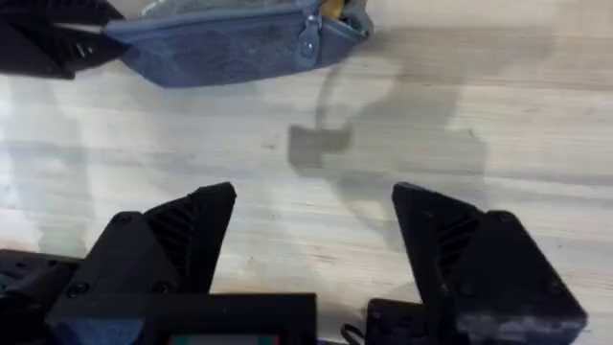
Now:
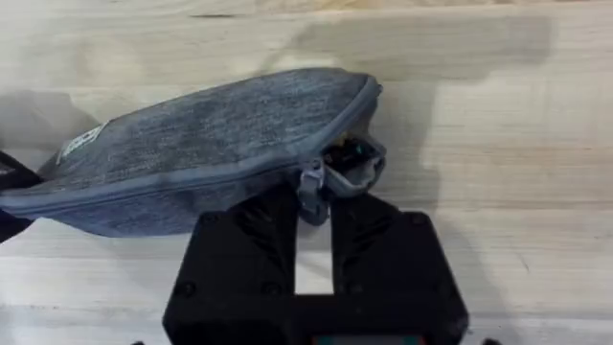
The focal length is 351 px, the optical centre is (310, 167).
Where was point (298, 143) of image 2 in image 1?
out of view
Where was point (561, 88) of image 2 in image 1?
out of view
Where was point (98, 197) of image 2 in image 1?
[168, 23]
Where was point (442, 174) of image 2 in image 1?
[411, 54]
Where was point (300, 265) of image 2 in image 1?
[300, 124]
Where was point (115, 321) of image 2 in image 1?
[161, 163]
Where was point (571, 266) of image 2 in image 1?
[505, 134]
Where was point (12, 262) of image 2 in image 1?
[91, 112]
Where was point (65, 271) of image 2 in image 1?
[128, 121]
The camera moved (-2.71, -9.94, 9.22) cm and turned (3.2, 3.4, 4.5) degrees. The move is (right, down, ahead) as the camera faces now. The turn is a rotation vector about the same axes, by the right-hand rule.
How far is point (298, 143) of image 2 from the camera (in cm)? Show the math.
Match in image 1: out of view, so can't triangulate
Estimated depth ~ 18.7 cm
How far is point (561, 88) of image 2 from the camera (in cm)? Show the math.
Match in image 1: out of view, so can't triangulate
Estimated depth ~ 23.0 cm
